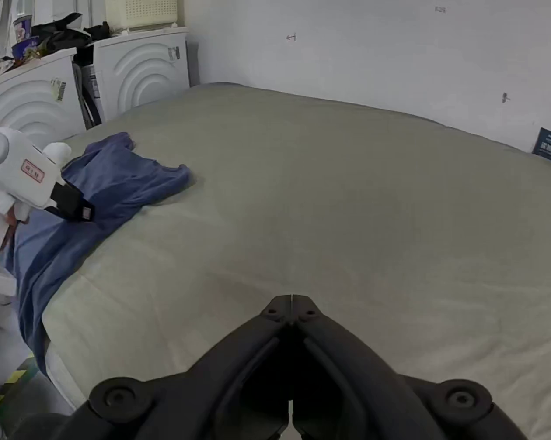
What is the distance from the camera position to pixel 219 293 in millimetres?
280

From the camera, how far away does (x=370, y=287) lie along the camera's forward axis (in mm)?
280

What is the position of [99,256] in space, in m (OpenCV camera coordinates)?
(-0.266, 0.063, 0.316)

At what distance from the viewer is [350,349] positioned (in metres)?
0.070

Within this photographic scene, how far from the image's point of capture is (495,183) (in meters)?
0.448

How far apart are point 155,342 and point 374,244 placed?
30.1 centimetres

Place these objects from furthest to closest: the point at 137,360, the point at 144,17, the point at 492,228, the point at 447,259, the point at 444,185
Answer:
the point at 144,17, the point at 444,185, the point at 492,228, the point at 447,259, the point at 137,360

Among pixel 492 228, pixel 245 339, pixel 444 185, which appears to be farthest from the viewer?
pixel 444 185

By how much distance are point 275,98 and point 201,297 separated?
0.897m

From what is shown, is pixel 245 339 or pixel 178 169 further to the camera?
pixel 178 169

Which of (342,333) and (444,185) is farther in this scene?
(444,185)

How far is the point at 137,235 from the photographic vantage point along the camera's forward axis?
13.85 inches

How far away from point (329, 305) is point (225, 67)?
1.375 metres

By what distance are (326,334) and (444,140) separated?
2.705 ft

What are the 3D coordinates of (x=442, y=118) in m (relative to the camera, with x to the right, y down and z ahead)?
(0.695, -0.408, 0.814)

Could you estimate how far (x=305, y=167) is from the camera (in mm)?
491

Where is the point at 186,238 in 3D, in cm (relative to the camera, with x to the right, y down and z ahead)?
(-12.9, 2.9, 34.5)

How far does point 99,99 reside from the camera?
2.724 ft

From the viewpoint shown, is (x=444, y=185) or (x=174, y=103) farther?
(x=174, y=103)

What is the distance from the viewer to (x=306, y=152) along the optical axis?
21.34 inches

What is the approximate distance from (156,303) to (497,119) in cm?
122.7

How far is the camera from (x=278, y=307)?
100 millimetres

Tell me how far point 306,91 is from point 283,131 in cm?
57.0
